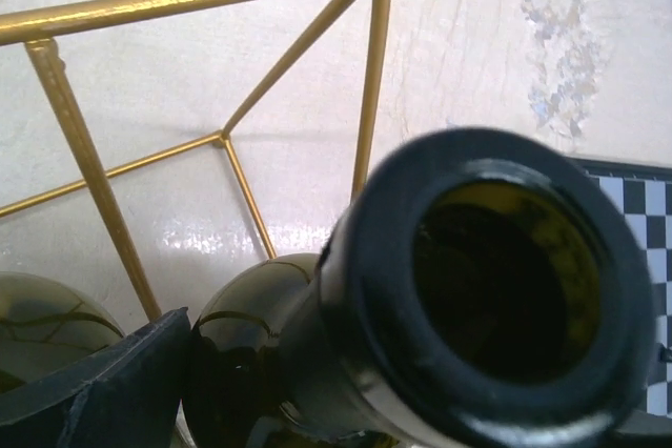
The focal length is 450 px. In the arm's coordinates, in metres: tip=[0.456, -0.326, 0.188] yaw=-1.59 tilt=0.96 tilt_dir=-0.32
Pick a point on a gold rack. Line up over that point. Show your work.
Gold rack: pixel (28, 28)
Going straight down, the gripper lands at: (213, 294)
Error right in the picture ~ -0.072 m
Error up in the picture ~ 0.060 m
Picture right, in the arm's axes = (cos(yaw), sin(yaw)) = (cos(-1.59), sin(-1.59)) = (-0.019, -1.000)
Picture up, in the arm's axes = (-sin(yaw), cos(yaw)) = (1.000, -0.019)
Move = error right * picture right + error up * picture up = -0.072 * (-0.019, -1.000) + 0.060 * (1.000, -0.019) = (0.061, 0.071) m
New position = tip + move = (0.456, -0.326) + (0.061, 0.071) = (0.517, -0.255) m
Length of the move = sqrt(0.061**2 + 0.071**2) = 0.094 m
Lined up already (within 0.02 m)? 0.094 >= 0.02, so no
